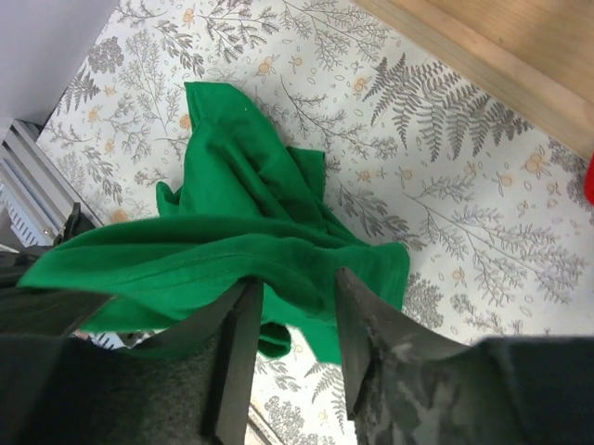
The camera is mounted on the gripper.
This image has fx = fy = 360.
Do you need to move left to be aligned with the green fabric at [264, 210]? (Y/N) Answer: Y
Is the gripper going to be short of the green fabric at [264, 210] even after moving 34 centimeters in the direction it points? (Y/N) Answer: N
